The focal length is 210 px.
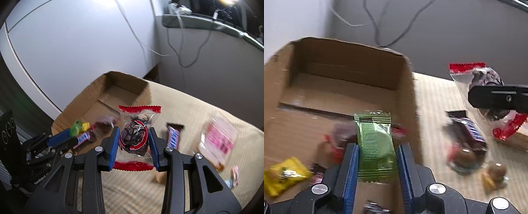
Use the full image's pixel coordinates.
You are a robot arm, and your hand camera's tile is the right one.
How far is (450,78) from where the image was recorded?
77.0 centimetres

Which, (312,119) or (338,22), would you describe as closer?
(312,119)

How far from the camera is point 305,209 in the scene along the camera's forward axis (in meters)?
0.066

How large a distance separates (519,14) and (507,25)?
66 millimetres

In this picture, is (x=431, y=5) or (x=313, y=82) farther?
(x=431, y=5)

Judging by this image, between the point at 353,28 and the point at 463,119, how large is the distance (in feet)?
1.683

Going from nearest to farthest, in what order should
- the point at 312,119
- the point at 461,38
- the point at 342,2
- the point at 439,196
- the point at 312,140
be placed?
the point at 439,196, the point at 312,140, the point at 312,119, the point at 342,2, the point at 461,38

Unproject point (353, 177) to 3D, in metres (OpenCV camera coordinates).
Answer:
(-0.019, 0.034, 0.094)

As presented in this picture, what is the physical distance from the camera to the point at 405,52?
710 millimetres

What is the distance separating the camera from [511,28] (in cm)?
63.1

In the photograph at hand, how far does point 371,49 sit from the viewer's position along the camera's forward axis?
28.5cm

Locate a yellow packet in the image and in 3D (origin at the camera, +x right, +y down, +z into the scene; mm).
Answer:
[281, 173], at (-102, 63, 163)

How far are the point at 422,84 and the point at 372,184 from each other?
20.9cm

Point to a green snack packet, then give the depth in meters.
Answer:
(374, 149), 0.122 meters

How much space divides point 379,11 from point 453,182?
56.2cm

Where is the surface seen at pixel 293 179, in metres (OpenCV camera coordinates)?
(-0.092, 0.068, 0.167)

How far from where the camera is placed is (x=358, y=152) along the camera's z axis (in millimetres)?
118

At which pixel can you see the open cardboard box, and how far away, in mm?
(344, 74), 306 mm

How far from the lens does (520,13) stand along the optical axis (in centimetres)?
59.5

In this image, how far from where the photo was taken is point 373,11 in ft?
2.009
